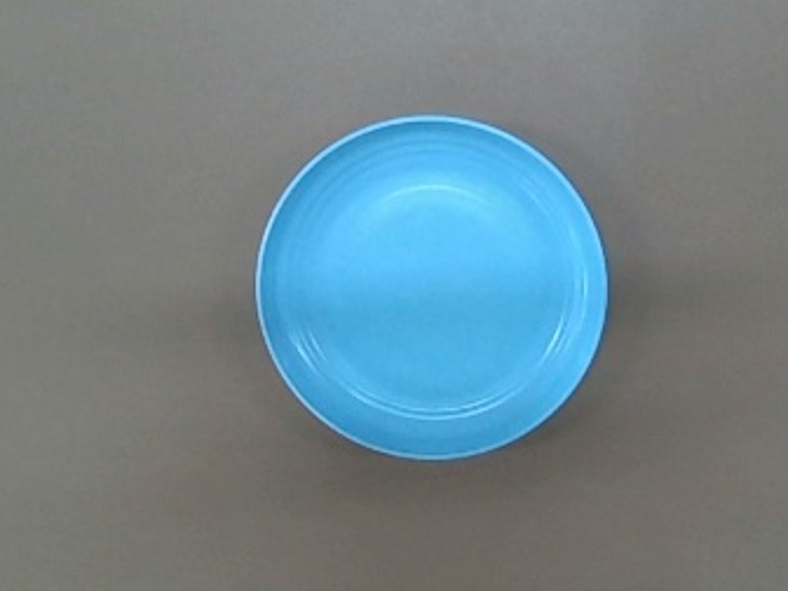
Not the length, the width: how wide is the blue plate? [cm] 19.5 centimetres
